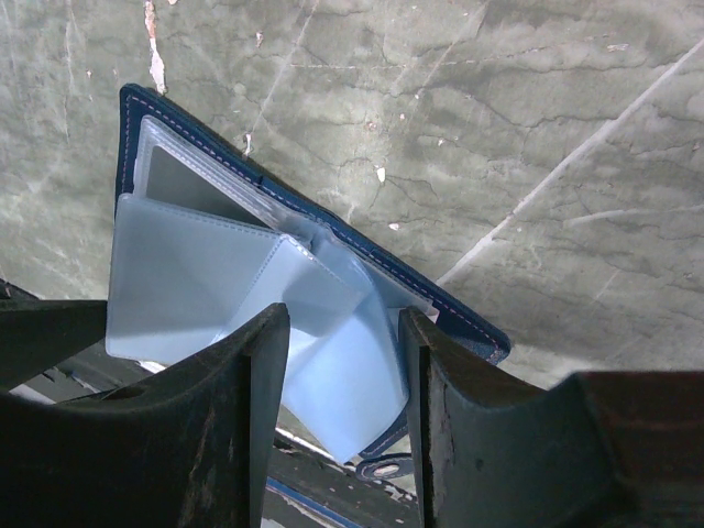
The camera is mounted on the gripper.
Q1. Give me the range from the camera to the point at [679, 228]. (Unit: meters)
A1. 0.11 meters.

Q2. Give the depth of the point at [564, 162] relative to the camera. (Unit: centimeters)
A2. 11 centimeters.

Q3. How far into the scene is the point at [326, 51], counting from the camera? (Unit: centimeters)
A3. 12 centimeters.

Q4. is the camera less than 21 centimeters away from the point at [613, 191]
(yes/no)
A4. Yes.

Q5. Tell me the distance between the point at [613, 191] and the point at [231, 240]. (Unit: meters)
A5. 0.11 meters.

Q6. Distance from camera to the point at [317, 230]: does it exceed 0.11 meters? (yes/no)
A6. Yes.

